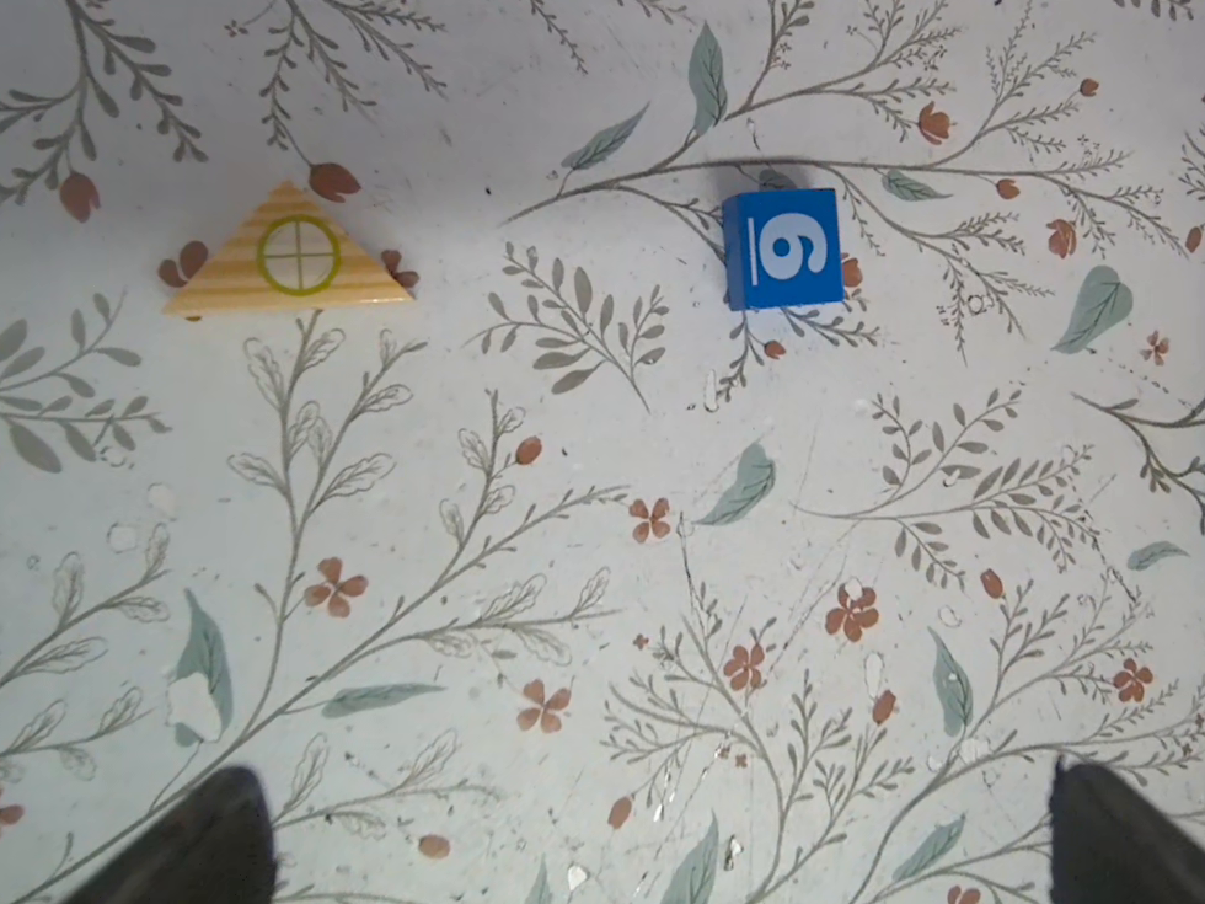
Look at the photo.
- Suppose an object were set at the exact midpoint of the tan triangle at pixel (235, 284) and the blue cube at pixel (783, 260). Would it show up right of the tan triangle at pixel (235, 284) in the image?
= yes
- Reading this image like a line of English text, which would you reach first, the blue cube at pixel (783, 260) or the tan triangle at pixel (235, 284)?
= the tan triangle
